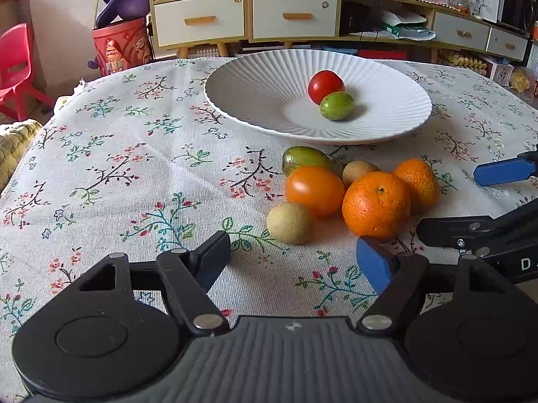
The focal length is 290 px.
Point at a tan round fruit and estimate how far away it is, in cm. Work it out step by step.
Location: (290, 222)
Endpoints: (266, 223), (313, 223)
Size in pixels = 313 - 266 = 47 px
Actual size ≈ 2.6 cm
Depth = focal length · actual size / size in pixels = 290 · 2.6 / 47 = 16.0 cm
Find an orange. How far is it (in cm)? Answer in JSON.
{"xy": [377, 202], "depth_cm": 14.7}
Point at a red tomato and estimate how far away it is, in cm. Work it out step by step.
Location: (326, 82)
Endpoints: (308, 94), (338, 76)
Size in pixels = √((338 - 308)² + (94 - 76)²) = 35 px
Actual size ≈ 3.5 cm
Depth = focal length · actual size / size in pixels = 290 · 3.5 / 35 = 29.0 cm
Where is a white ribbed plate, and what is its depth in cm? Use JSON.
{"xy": [260, 91], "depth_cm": 27.8}
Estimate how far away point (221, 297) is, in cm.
13.0
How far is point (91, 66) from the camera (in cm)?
93.2
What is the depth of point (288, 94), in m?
0.292
